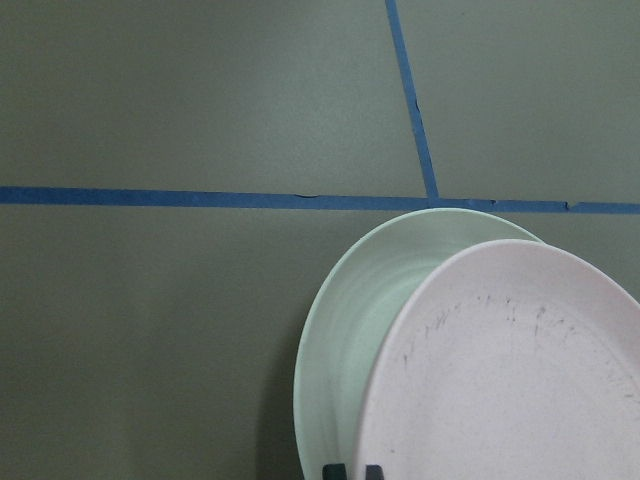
pixel (534, 171) z distance from camera: 37.1 centimeters.
pixel (170, 439) z-depth: 23.2 centimeters.
camera range to pixel (258, 320): 26.5 centimeters.
farther from lens, pixel (440, 419) or pixel (587, 153): Pixel (587, 153).
pixel (432, 328) distance from viewpoint: 21.0 centimeters.
pixel (265, 427) distance from viewpoint: 24.7 centimeters.
3D distance between pixel (534, 171) and pixel (170, 439): 32.2 centimeters.
